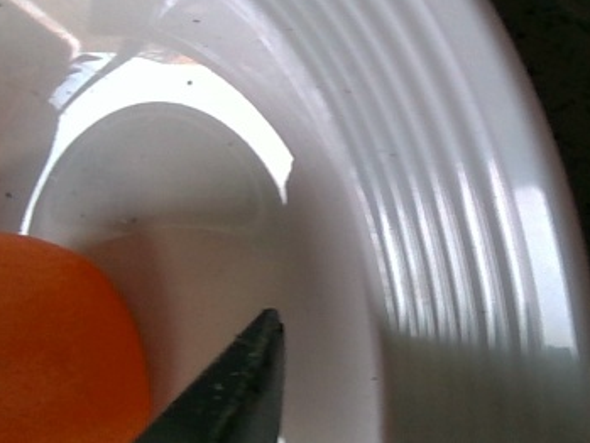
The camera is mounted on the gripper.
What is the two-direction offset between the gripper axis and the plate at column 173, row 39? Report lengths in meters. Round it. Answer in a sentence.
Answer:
In gripper coordinates, pointing the fingers straight at the plate at column 173, row 39 calls for a shift of 0.05 meters left and 0.03 meters up.
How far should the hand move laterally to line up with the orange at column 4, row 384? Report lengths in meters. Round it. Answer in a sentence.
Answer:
The horizontal offset in the image from the tool tip to the orange at column 4, row 384 is 0.07 meters left.
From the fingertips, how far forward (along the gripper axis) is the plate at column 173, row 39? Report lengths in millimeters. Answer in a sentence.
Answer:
Projected onto the approach axis, the distance from the fingertips to the plate at column 173, row 39 comes to 51 millimeters.
